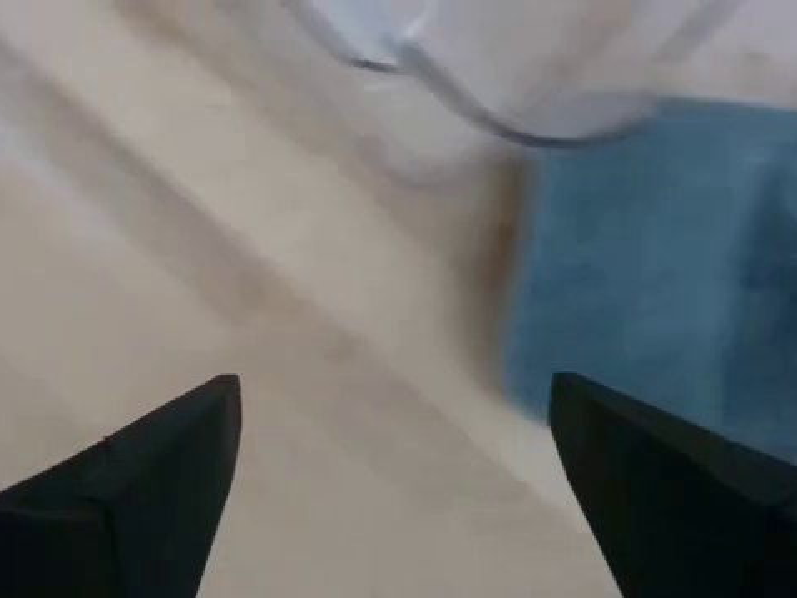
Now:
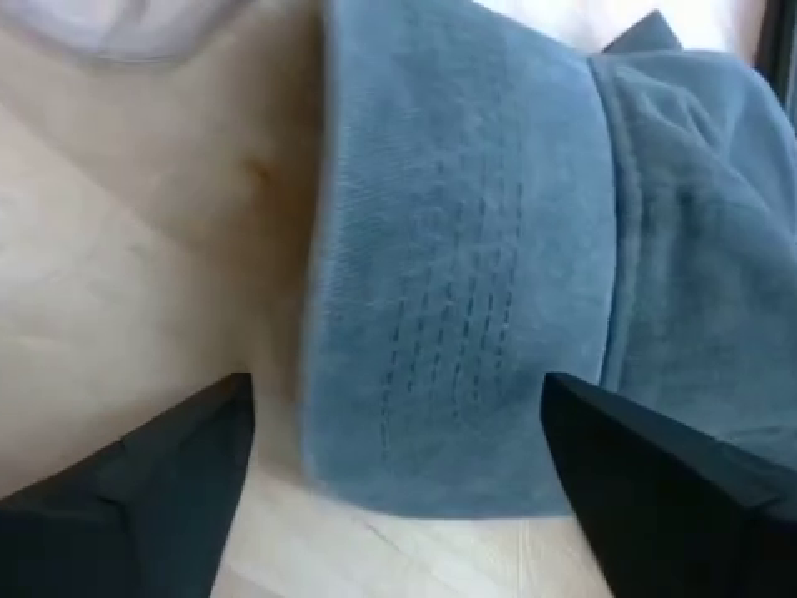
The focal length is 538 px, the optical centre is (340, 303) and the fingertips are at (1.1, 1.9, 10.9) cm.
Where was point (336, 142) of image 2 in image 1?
[531, 246]
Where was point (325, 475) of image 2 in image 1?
[513, 389]
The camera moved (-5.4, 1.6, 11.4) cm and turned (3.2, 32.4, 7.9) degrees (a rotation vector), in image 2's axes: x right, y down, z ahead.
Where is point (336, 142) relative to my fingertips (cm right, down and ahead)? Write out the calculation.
Same point in image 1: (531, 246)
Lens distortion: small
Corrected for the turn = (531, 246) rotated by (-3.2, -32.4, -7.9) degrees = (211, 274)
Disparity in y = 274 − 142 = 132 px
Pixels from centre = 274 − 303 = -29 px
Depth = (focal length × move down − pixels from centre × move ahead) ÷ disparity = (538 × 1.6 − (-29) × 11.4) ÷ 132 = (860.8 − (-330.6)) ÷ 132 = 1191.4 ÷ 132 = 9.0 cm
Right of the camera = (x − centre x) × depth ÷ focal length = (336 − 340) × 9.0 ÷ 538 = -0.1 cm
Down from the camera = (y − centre y) × depth ÷ focal length = (142 − 303) × 9.0 ÷ 538 = -2.7 cm
Offset = (right, down, depth) − fingertips = (-0.1, -2.7, 9.0) − (1.1, 1.9, 10.9) = (-1.2, -4.6, -1.9) cm
Between the fingers? no
